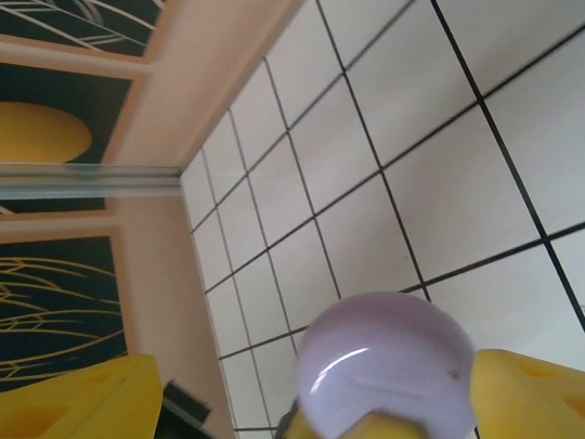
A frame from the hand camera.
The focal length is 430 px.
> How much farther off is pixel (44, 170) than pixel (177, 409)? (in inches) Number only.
18.8
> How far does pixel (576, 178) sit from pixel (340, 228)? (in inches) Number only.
8.1
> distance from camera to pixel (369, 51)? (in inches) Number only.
14.2
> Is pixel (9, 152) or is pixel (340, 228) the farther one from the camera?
pixel (9, 152)
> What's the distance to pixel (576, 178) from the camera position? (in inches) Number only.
9.3
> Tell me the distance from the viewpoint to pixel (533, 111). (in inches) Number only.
10.0
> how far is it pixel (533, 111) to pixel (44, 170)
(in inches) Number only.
25.8
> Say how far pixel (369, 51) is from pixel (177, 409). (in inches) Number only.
12.1
